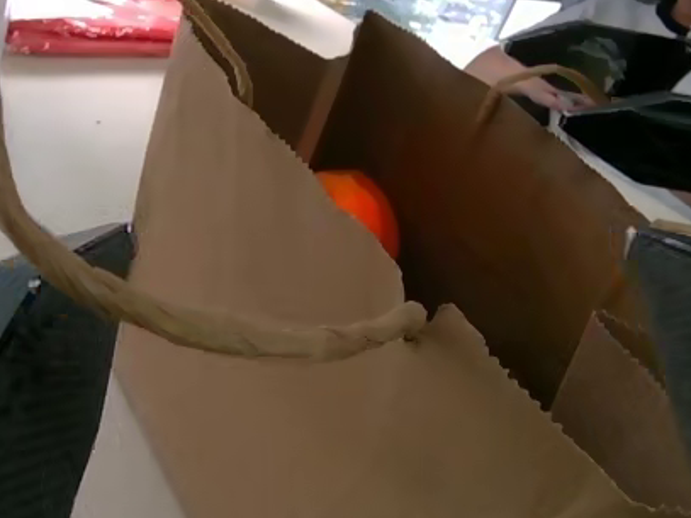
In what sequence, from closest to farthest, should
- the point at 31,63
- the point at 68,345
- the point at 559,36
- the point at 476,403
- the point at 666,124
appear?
the point at 68,345, the point at 476,403, the point at 666,124, the point at 559,36, the point at 31,63

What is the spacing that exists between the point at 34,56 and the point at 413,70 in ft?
1.028

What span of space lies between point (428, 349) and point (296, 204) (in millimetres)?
44

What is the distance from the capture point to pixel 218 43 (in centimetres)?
18.5

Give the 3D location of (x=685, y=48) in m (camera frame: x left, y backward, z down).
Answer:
(-0.127, -0.253, -0.079)

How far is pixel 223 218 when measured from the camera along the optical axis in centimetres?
17.5

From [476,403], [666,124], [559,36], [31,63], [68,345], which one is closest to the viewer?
[68,345]

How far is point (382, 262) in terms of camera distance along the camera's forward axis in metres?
0.138

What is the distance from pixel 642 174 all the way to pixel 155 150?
0.490ft

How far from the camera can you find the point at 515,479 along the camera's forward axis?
13.0 centimetres

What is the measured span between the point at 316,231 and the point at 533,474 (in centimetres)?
6.5

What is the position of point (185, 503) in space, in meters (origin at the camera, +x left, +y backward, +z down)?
(0.054, -0.231, 0.082)

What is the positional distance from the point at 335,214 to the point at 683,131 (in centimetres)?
11.2

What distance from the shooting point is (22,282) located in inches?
2.69

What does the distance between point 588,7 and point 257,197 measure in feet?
3.188

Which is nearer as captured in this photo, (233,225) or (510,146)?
(233,225)

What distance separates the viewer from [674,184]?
0.210m

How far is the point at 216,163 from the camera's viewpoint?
0.175 meters

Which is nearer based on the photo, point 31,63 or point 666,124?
point 666,124

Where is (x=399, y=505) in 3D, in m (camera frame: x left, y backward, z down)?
(-0.011, -0.151, 0.053)

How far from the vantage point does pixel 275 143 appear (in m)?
0.157

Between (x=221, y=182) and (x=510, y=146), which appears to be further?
(x=510, y=146)

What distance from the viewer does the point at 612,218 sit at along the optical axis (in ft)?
0.701
